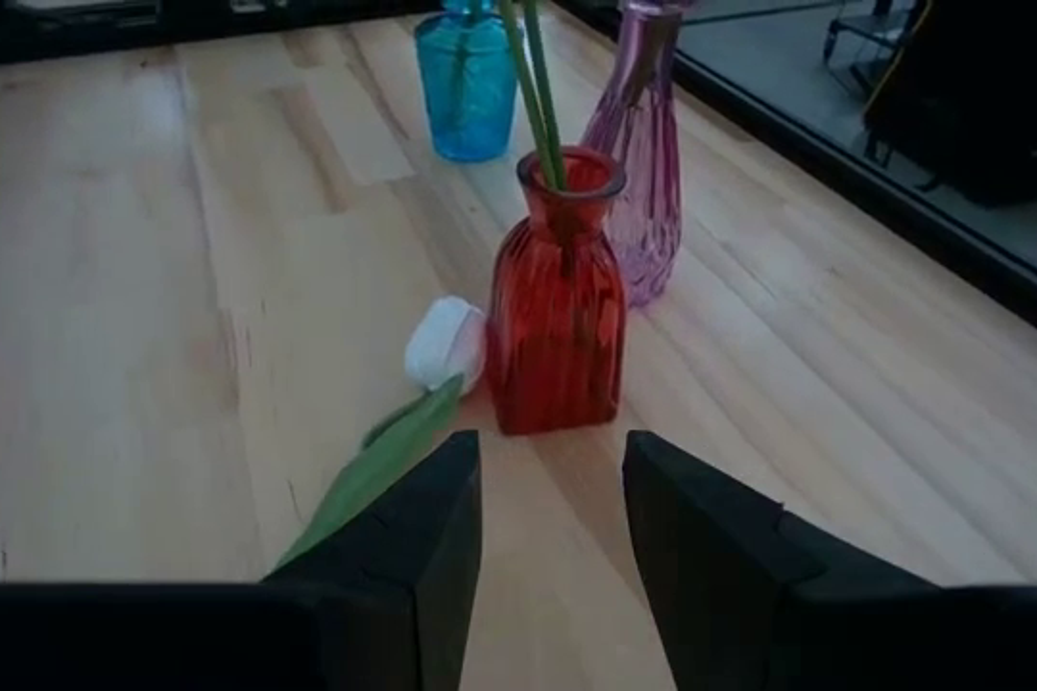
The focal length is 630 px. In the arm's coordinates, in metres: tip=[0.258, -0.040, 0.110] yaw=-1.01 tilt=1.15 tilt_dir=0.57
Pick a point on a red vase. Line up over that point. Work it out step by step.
Red vase: pixel (555, 317)
Going straight down, the gripper lands at: (535, 686)
Gap right in the picture ≈ 0.010 m
Gap up in the picture ≈ 0.110 m
Picture right, in the arm's axes = (cos(yaw), sin(yaw)) = (cos(-1.01), sin(-1.01)) = (0.532, -0.847)
Picture up, in the arm's axes = (-sin(yaw), cos(yaw)) = (0.847, 0.532)
Move = gap right * picture right + gap up * picture up = 0.010 * (0.532, -0.847) + 0.110 * (0.847, 0.532) = (0.098, 0.050) m
Goal = tip + move = (0.258, -0.040) + (0.098, 0.050) = (0.356, 0.010) m
Length of the move = sqrt(0.098^2 + 0.050^2) = 0.110 m
Lined up already (within 0.02 m)? 0.110 >= 0.02, so no
